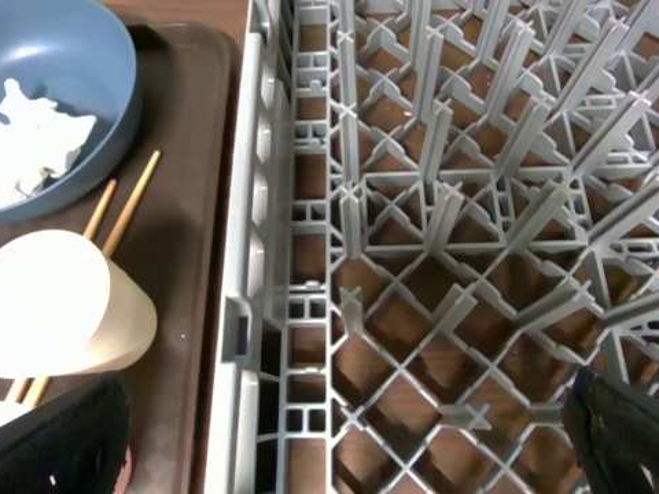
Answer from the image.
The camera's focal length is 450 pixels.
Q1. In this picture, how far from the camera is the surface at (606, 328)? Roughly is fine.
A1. 27 centimeters

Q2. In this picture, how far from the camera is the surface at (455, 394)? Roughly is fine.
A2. 27 centimeters

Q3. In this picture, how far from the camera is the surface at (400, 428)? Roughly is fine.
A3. 27 centimeters

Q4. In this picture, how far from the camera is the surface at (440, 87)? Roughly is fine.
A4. 34 centimeters

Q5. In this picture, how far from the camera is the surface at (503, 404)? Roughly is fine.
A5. 27 centimeters

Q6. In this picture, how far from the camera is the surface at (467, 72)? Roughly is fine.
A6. 34 centimeters

